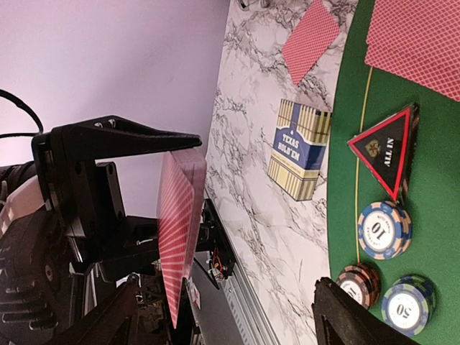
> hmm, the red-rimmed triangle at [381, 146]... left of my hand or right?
right
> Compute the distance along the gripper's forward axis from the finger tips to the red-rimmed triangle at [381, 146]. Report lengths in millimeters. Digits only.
76
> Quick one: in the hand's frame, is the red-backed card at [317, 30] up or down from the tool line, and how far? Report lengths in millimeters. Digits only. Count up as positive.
123
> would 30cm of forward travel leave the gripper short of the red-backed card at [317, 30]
No
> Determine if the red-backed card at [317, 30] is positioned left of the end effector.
No
